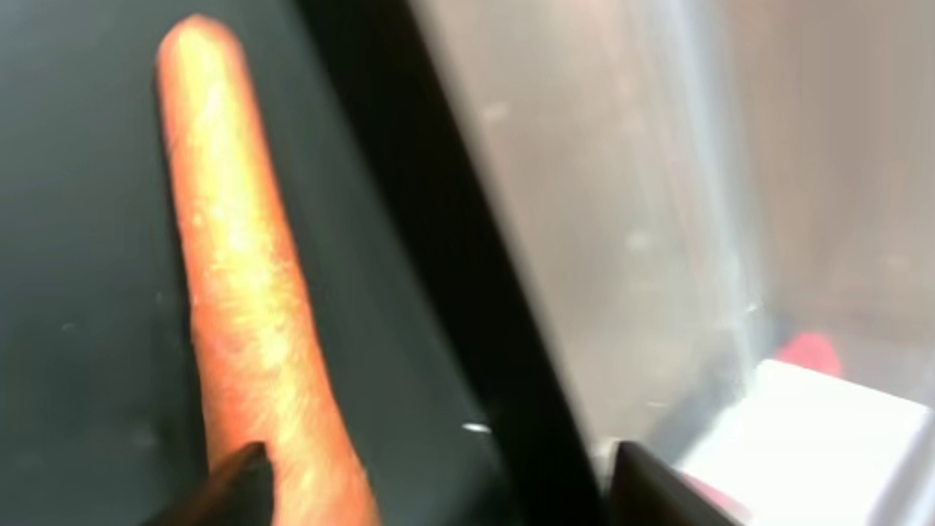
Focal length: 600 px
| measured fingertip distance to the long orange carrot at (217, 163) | 8.2 centimeters |
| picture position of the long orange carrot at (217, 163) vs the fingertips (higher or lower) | higher |
